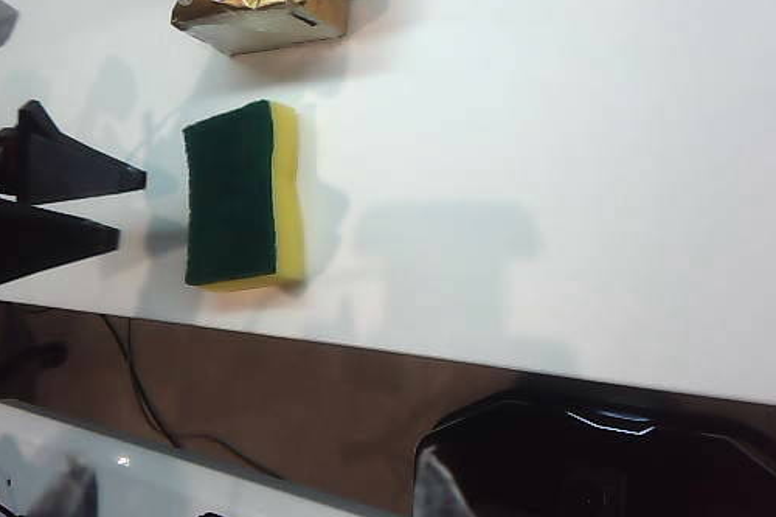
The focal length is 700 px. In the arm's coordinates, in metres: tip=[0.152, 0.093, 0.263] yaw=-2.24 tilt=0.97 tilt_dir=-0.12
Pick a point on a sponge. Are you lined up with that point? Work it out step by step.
Sponge: at (242, 151)
Where the gripper would land if lowered straight down: (681, 402)
Error right in the picture: about -0.215 m
Error up in the picture: about 0.131 m
Picture right, in the arm's axes = (cos(yaw), sin(yaw)) = (cos(-2.24), sin(-2.24)) = (-0.620, -0.784)
Picture up, in the arm's axes = (-sin(yaw), cos(yaw)) = (0.784, -0.620)
Move = error right * picture right + error up * picture up = -0.215 * (-0.620, -0.784) + 0.131 * (0.784, -0.620) = (0.236, 0.087) m
Goal = tip + move = (0.152, 0.093) + (0.236, 0.087) = (0.388, 0.180) m
Length of the move = sqrt(0.236^2 + 0.087^2) = 0.252 m
Lined up (within 0.02 m)? 0.252 >= 0.02, so no
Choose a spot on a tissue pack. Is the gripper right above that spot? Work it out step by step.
Tissue pack: at (291, 14)
Where the gripper would land if lowered straight down: (681, 402)
Error right in the picture: about -0.167 m
Error up in the picture: about 0.197 m
Picture right, in the arm's axes = (cos(yaw), sin(yaw)) = (cos(-2.24), sin(-2.24)) = (-0.620, -0.784)
Picture up, in the arm's axes = (-sin(yaw), cos(yaw)) = (0.784, -0.620)
Move = error right * picture right + error up * picture up = -0.167 * (-0.620, -0.784) + 0.197 * (0.784, -0.620) = (0.258, 0.009) m
Goal = tip + move = (0.152, 0.093) + (0.258, 0.009) = (0.410, 0.102) m
Length of the move = sqrt(0.258^2 + 0.009^2) = 0.258 m
Lined up (within 0.02 m)? 0.258 >= 0.02, so no
